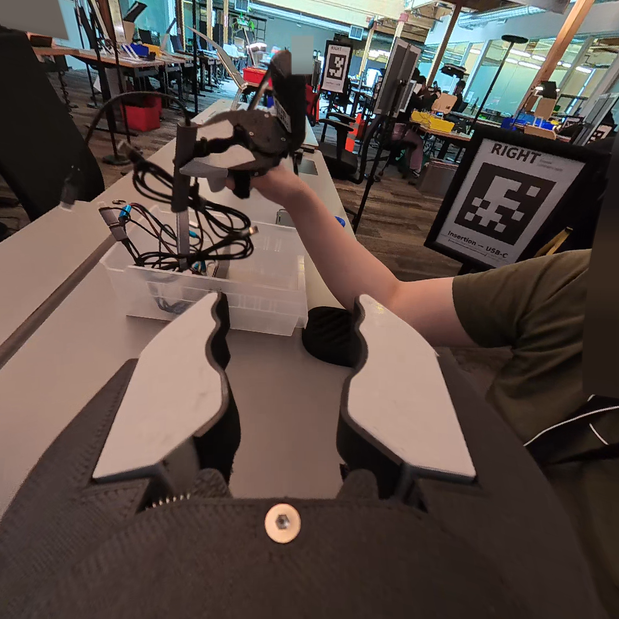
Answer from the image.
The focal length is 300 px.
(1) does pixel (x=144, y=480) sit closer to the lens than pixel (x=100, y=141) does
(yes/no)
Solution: Yes
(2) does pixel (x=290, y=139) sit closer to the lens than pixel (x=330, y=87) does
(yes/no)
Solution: Yes
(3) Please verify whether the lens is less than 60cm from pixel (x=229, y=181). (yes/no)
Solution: Yes
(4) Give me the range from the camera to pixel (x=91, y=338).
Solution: ~40.2cm
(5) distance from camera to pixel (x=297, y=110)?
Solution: ~35.8cm
